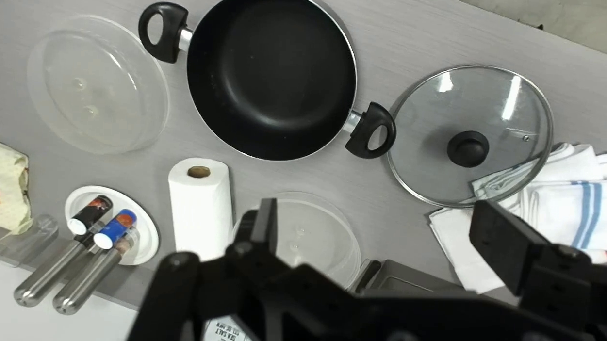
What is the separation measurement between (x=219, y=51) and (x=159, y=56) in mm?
96

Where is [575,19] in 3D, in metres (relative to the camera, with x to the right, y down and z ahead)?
(0.797, -0.442, 1.041)

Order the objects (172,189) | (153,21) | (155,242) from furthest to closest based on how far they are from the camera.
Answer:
(155,242)
(172,189)
(153,21)

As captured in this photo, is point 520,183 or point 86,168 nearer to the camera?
point 520,183

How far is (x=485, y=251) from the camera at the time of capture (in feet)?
0.487

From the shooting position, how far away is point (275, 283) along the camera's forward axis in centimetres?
9.3

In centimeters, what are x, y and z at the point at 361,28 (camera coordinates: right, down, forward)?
(8.8, -21.5, 53.9)

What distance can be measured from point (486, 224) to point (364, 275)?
68.9 cm

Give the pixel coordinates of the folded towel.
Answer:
[553, 215]

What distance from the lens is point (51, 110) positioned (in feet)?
2.285

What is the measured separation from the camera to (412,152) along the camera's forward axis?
624mm

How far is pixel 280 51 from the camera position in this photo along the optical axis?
567mm

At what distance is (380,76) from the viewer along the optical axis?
0.570 m

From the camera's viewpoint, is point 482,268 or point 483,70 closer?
point 483,70

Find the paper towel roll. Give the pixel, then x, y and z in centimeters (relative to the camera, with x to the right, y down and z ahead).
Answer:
(201, 215), at (-19.3, 8.4, 67.2)

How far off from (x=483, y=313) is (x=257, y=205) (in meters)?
0.677

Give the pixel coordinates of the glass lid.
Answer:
(468,150)

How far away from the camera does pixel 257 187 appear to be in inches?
28.66

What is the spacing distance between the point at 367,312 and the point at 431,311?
2.1 cm

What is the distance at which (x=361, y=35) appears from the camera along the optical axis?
0.544 meters

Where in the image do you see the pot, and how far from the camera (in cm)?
(274, 79), 59.3 cm
